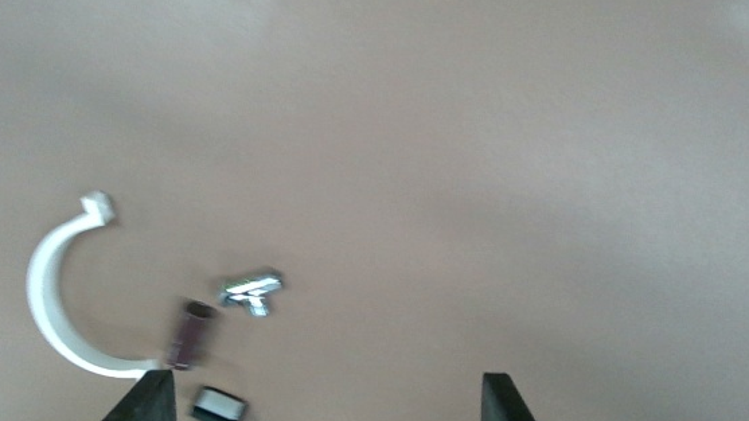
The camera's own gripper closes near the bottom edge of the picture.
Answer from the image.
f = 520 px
how far is the hand from the white curved clamp at the finger tips
Answer in inches. Answer in JSON.
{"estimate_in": 17.2}
